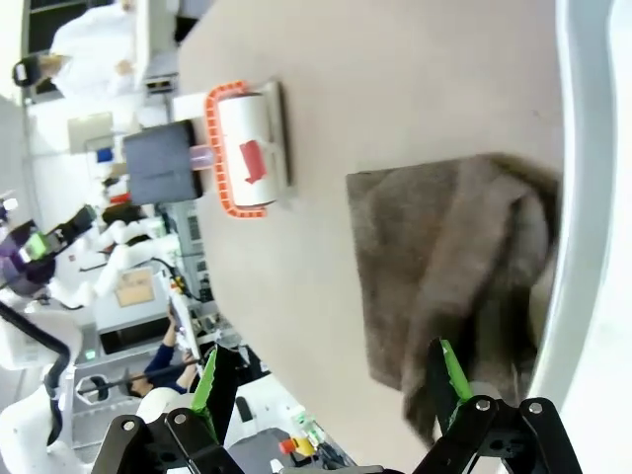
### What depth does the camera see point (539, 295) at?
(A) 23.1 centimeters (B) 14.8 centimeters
B

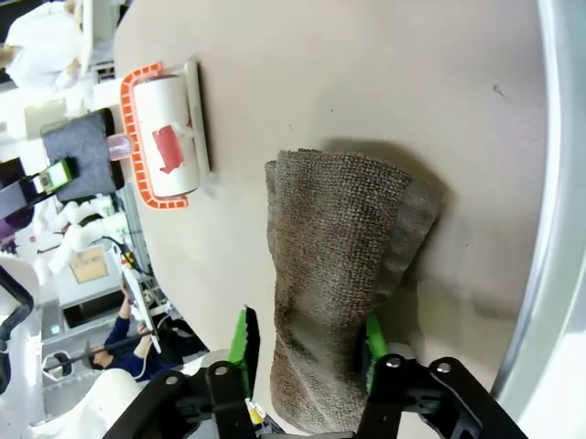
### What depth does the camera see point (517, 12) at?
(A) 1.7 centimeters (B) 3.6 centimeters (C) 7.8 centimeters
C

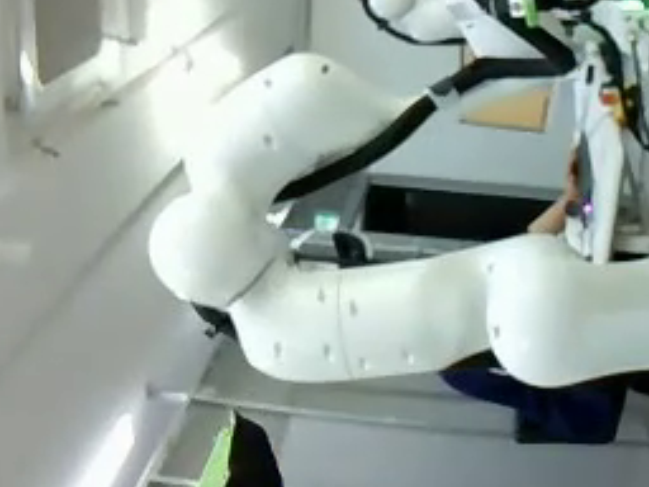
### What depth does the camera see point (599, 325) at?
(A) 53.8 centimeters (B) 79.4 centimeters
B

